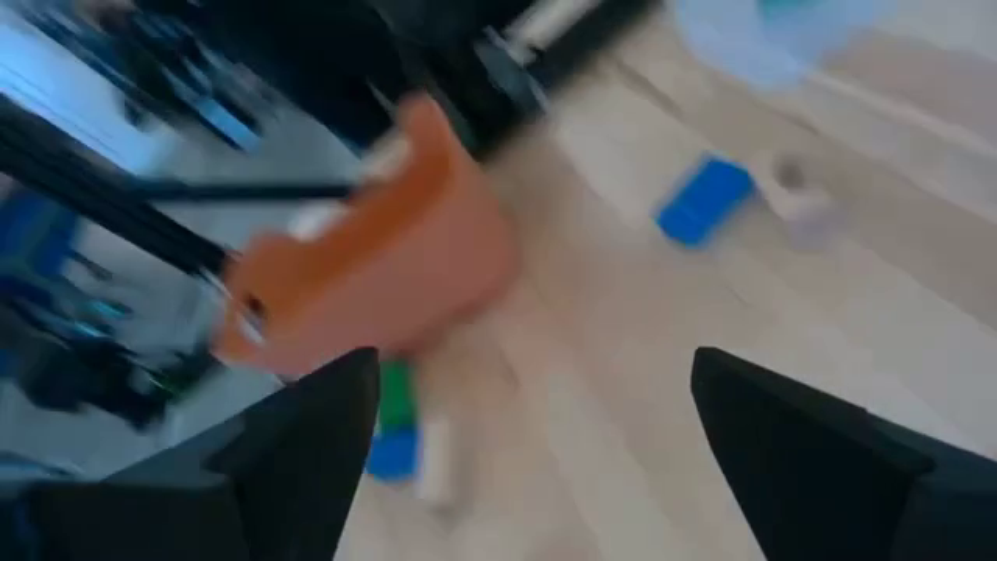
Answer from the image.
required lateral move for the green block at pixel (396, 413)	left
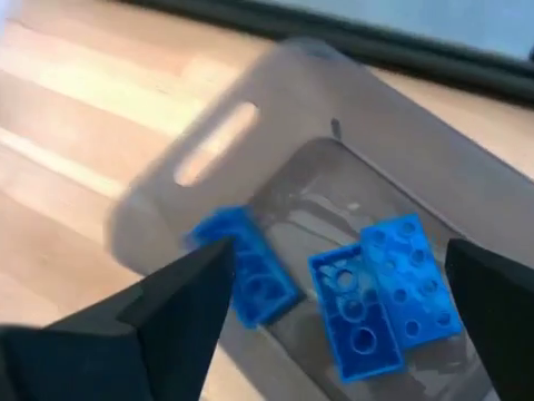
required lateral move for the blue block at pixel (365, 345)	right
